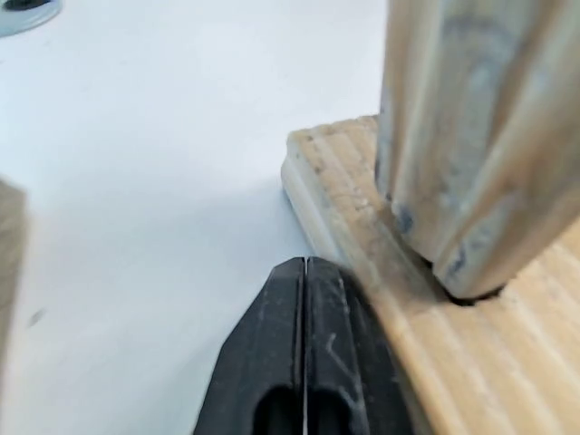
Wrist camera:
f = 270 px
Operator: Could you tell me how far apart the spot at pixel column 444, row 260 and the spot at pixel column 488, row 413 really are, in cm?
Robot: About 3cm.
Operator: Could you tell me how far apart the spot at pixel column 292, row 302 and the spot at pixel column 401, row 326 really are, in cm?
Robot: About 3cm.
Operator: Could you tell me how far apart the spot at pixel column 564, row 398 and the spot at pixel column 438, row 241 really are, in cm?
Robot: About 4cm.
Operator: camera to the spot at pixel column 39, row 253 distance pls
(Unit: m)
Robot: 0.10m.
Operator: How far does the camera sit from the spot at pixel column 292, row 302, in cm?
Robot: Its depth is about 7cm.
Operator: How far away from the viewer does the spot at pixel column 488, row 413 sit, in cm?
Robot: The camera is 6cm from the spot at pixel column 488, row 413.
